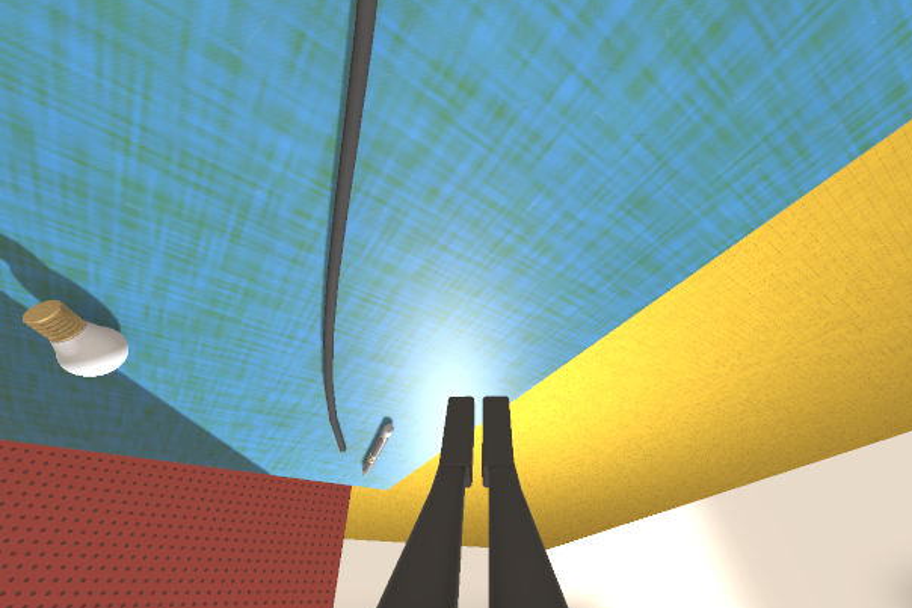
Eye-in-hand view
To aim straight at the spot at (x=520, y=26), how far up or down in the tool frame should the gripper travel? Round it. Reply in plain English. The end-effector-frame vertical offset from the gripper line to the spot at (x=520, y=26) comes out to 5 inches up.
Robot, how far are your fingertips from the pen at (x=378, y=447)? Round it. Reply in plain English. The distance from the fingertips to the pen at (x=378, y=447) is 11 inches.
Figure out whether the bulb at (x=77, y=340) lies left or right of the hand. Reply in plain English. To center on the bulb at (x=77, y=340), the arm must translate left.
how should the end effector move to reach the spot at (x=298, y=0), relative to itself
Round it. Reply in plain English. The fingertips will meet the spot at (x=298, y=0) after a gripper-frame move of 2 inches to the left, 5 inches up and 2 inches forward.
Lining up with the spot at (x=489, y=95) — what's the left/right and up/down move for the gripper? Round it. Reply in plain English. The sideways and vertical offset from the gripper's axis to the spot at (x=489, y=95) is 0 inches to the right and 4 inches up.
